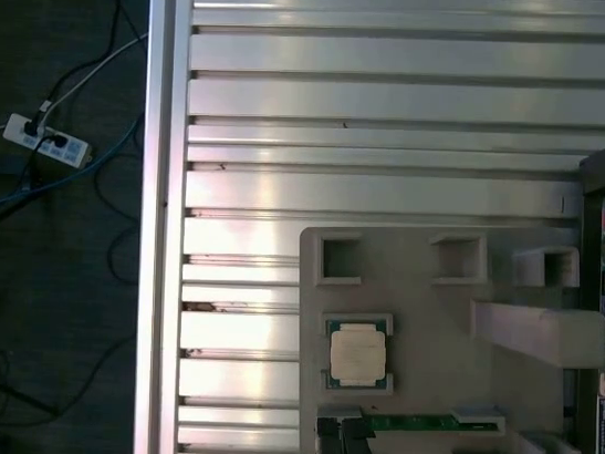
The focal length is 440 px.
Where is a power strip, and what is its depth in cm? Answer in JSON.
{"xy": [75, 154], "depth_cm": 116.9}
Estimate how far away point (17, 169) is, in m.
1.143
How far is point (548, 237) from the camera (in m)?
0.362
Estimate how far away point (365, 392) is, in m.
0.347
